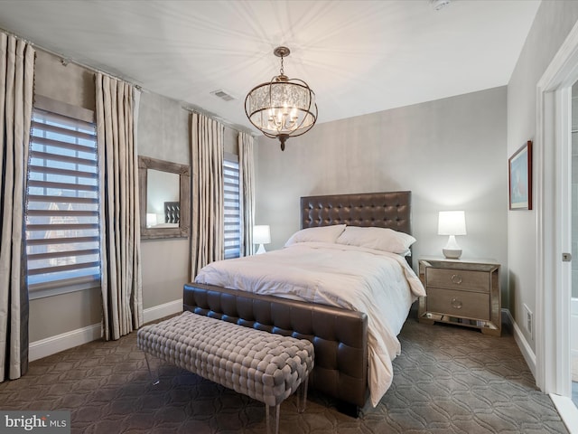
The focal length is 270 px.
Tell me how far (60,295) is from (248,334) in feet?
6.65

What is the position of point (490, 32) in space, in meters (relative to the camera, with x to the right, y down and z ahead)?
(1.67, -1.53, 2.26)

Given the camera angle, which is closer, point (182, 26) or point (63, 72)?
point (182, 26)

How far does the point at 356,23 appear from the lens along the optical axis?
2.12 m

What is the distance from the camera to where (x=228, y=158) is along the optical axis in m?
4.34

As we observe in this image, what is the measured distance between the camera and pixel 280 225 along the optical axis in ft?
15.8

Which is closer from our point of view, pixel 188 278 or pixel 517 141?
pixel 517 141

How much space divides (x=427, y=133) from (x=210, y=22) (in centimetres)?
289

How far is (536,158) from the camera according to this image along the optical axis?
2029 mm

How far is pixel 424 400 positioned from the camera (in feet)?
5.99

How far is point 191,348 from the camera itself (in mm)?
1716

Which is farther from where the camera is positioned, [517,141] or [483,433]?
[517,141]

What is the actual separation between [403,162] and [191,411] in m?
3.60

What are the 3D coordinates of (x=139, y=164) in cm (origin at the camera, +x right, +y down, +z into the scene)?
(-173, -61, 316)

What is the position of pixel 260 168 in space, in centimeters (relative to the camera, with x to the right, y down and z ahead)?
(-52, -89, 504)

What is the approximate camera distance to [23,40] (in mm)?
2275

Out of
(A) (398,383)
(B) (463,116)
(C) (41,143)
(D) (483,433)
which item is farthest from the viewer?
(B) (463,116)

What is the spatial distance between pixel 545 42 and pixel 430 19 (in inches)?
31.0

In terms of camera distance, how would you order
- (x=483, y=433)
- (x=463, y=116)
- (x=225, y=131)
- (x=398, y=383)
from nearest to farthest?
(x=483, y=433)
(x=398, y=383)
(x=463, y=116)
(x=225, y=131)

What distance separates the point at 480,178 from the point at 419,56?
5.52 feet

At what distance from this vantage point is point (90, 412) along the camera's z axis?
1.75 m

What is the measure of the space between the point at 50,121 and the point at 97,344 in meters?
2.17

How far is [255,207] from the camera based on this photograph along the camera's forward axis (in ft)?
16.1
